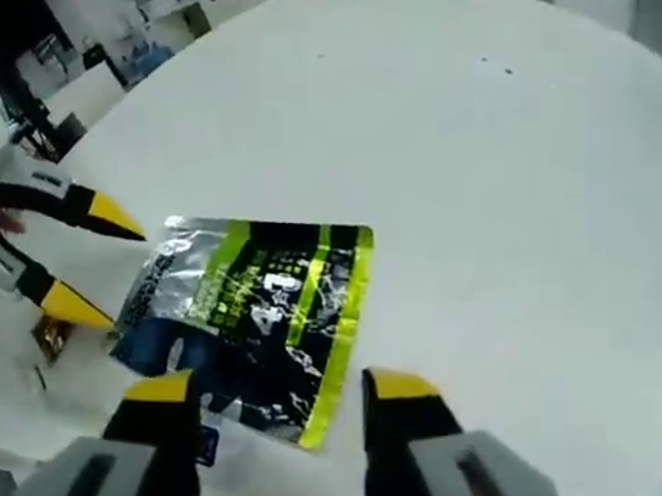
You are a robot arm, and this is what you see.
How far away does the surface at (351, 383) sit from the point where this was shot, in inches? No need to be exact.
About 5 inches.

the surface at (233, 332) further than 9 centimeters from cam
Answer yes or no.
Yes.

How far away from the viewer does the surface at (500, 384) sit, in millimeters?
About 112 millimeters.

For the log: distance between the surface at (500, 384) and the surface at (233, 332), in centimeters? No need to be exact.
About 13 centimeters.

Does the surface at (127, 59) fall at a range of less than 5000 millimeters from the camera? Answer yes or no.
Yes.

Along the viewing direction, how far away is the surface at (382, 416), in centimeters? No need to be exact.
About 8 centimeters.

